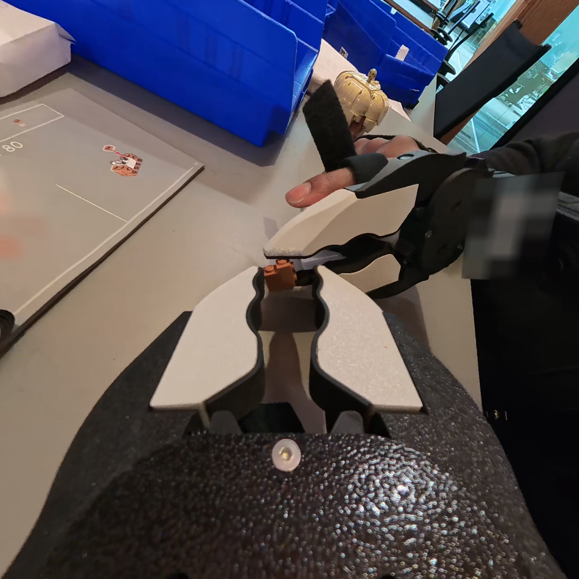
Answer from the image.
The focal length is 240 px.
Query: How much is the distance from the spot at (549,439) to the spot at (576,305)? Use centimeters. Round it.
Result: 12 cm
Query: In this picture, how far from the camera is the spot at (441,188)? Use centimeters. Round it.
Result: 14 cm
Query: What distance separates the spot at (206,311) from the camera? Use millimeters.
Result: 93 mm
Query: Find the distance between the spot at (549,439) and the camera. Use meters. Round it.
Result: 0.18 m
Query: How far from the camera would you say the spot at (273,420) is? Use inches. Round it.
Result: 6 in
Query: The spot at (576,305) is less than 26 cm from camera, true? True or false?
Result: true
